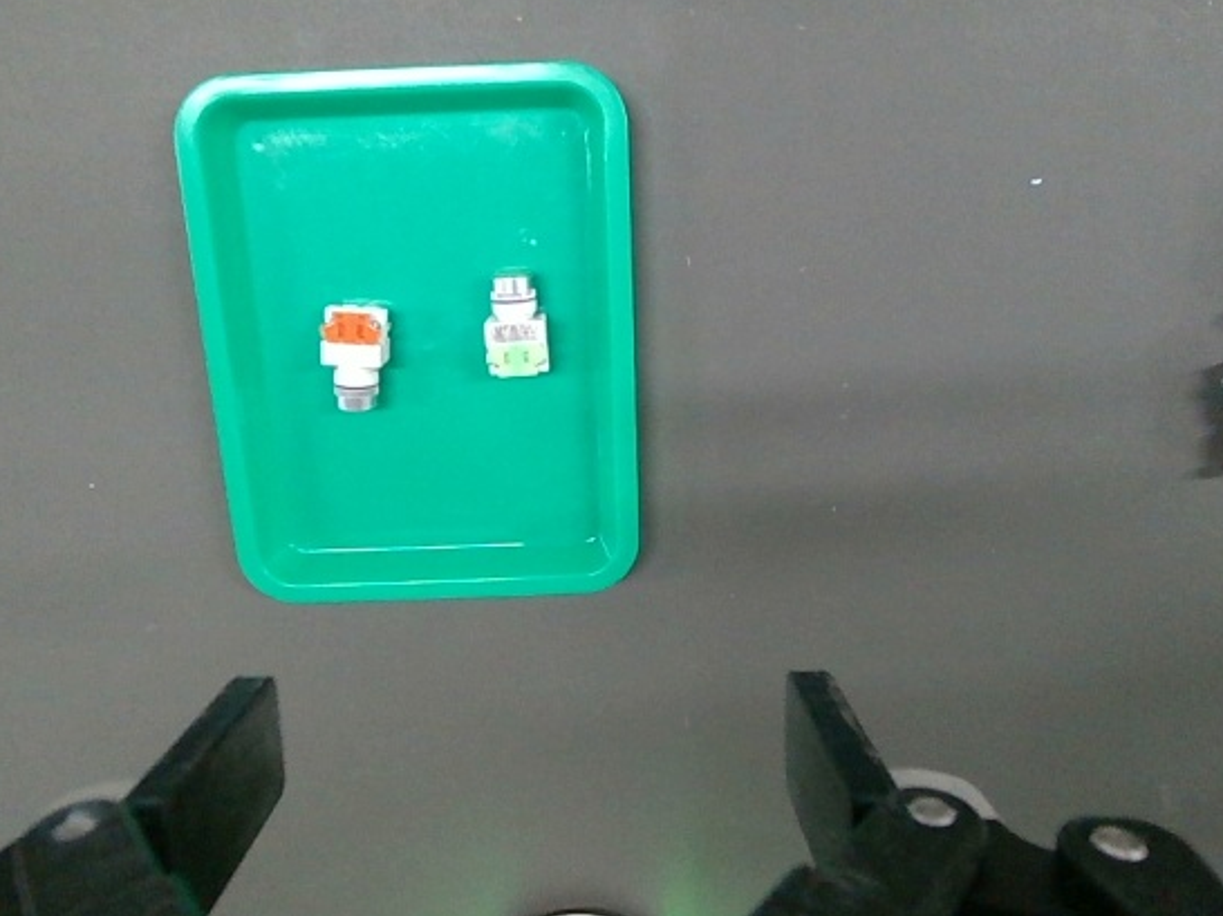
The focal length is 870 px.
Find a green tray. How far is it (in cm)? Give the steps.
Position in the image: (384, 187)
Edge pixels: (400, 70), (419, 596)
Span in pixels = √((419 - 400)² + (596 - 70)²) = 526 px
Actual span ≈ 33.0 cm
Distance = focal length · actual span / span in pixels = 870 · 33.0 / 526 = 54.6 cm
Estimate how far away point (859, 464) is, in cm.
58.4
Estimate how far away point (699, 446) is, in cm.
58.1
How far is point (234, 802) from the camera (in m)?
0.131
